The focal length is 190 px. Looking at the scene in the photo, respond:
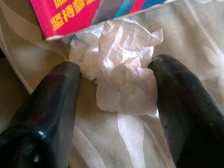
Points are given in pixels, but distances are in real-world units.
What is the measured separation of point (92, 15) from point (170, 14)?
0.141 ft

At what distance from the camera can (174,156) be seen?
0.074 meters

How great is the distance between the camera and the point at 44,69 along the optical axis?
0.355ft

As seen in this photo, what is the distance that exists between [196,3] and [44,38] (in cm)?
8.2

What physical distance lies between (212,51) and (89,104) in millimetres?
76

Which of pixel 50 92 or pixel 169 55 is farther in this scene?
pixel 169 55

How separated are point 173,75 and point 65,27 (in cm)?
5.7

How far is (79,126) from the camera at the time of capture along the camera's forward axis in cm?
11.0

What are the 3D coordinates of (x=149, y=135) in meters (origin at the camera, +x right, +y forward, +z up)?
(0.023, 0.112, -0.031)

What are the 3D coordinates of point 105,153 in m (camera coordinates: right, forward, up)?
(-0.004, 0.115, -0.043)

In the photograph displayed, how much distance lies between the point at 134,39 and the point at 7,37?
76 mm

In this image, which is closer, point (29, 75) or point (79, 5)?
point (79, 5)

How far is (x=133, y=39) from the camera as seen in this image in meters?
0.101

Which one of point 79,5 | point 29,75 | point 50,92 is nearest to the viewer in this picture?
point 50,92

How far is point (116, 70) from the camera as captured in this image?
9.5 centimetres

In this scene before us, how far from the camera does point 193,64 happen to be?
0.104 metres

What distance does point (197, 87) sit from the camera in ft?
0.217

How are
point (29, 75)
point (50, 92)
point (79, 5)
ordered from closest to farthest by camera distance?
point (50, 92) < point (79, 5) < point (29, 75)

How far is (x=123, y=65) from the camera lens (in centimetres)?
9.4

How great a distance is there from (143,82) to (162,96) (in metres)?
0.012

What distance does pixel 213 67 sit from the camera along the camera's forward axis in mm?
106

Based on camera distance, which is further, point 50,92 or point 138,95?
point 138,95

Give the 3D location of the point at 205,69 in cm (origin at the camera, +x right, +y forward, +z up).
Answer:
(5.4, 10.6, 0.9)
